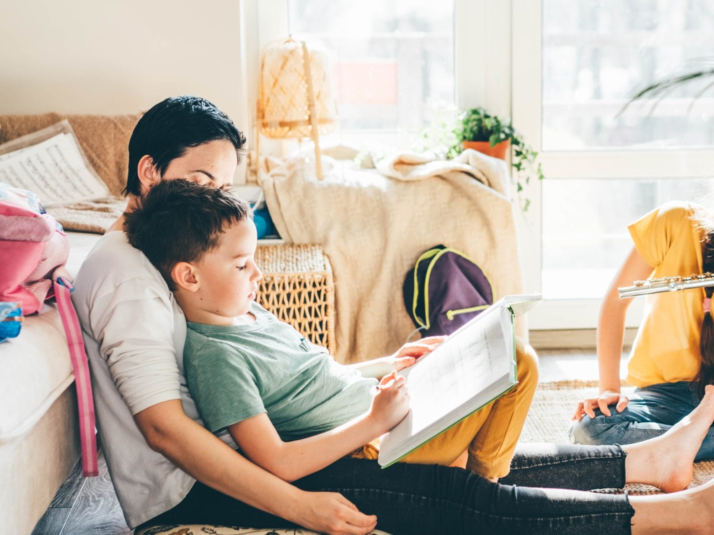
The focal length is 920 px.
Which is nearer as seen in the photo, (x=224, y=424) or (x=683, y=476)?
(x=224, y=424)

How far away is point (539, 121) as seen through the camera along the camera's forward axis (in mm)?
2975

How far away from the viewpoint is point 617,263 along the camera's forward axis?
3045 millimetres

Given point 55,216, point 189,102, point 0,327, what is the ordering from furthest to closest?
point 55,216, point 189,102, point 0,327

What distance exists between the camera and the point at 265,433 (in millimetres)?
1401

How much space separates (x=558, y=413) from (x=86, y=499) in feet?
3.71

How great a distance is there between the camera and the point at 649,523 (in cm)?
144

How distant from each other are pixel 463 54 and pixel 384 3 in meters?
0.30

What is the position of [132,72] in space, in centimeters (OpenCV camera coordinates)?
(-67, -59, 284)

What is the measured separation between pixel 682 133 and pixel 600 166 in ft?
0.98

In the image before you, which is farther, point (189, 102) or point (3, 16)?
point (3, 16)

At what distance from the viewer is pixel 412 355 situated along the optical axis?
1724mm

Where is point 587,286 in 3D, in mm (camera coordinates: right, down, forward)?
(784, 63, 3071)

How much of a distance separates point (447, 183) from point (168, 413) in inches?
55.0

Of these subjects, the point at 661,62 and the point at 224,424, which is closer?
the point at 224,424

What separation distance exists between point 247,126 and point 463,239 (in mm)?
836

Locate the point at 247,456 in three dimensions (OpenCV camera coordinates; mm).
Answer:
(-167, 290, 1420)

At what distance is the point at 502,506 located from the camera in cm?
144

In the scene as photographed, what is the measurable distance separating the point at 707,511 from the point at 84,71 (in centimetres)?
219

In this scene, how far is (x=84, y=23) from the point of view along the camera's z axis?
2.82 m

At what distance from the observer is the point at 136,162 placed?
162 cm

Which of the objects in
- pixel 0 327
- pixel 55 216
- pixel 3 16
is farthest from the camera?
pixel 3 16

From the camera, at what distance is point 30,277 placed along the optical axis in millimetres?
1432
